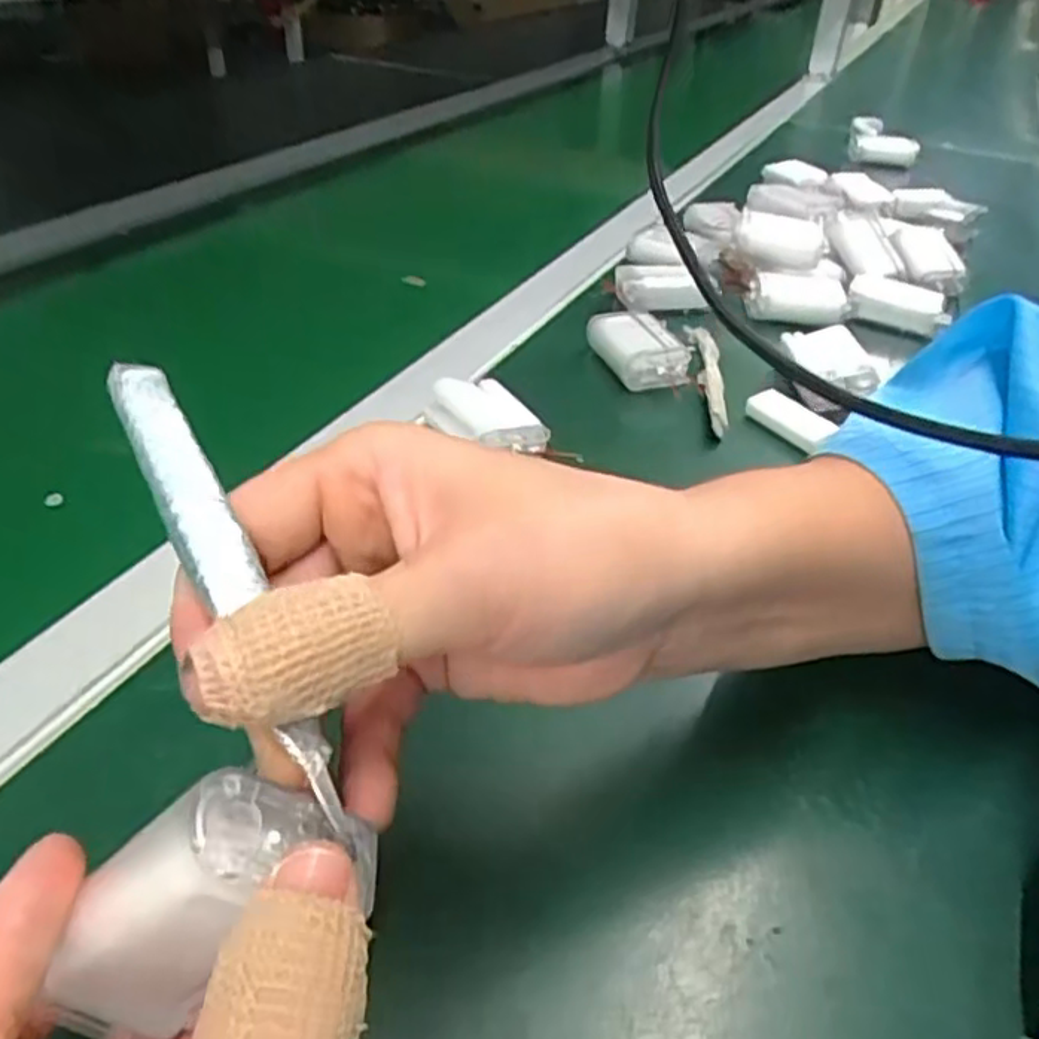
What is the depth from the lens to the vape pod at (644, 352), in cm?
48.6
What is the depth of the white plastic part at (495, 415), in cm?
40.9
